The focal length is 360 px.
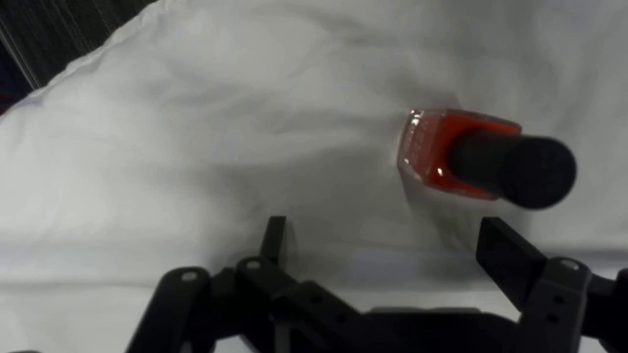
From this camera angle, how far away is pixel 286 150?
0.160m

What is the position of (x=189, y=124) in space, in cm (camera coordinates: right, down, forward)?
(-5.5, -2.4, 15.8)

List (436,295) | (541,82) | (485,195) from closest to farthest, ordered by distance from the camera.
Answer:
(485,195)
(541,82)
(436,295)

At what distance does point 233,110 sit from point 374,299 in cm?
11.0

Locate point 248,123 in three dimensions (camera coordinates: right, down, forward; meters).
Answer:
(-0.029, -0.024, 0.157)

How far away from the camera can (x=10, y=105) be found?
909 millimetres

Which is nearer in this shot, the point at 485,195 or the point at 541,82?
the point at 485,195

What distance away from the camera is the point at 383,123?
156mm

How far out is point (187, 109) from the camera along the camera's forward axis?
6.17 inches

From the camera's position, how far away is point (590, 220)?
0.536 ft

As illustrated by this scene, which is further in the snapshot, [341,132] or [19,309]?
[19,309]

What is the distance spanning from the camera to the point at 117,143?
6.32 inches

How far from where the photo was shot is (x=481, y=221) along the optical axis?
15.6 cm

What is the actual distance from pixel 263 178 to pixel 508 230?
0.103 metres

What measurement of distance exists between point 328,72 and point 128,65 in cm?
8.5

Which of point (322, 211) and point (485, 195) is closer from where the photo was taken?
point (485, 195)

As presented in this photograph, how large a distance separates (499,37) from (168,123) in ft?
0.475

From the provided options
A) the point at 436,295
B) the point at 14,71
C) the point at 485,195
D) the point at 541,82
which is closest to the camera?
the point at 485,195

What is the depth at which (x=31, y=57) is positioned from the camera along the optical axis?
38.71 inches

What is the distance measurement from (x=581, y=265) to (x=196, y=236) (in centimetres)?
15.1

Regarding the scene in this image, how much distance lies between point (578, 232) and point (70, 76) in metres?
0.237

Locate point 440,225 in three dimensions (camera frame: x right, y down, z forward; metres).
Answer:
(0.057, 0.022, 0.165)

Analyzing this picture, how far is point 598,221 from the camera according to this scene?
16.3cm
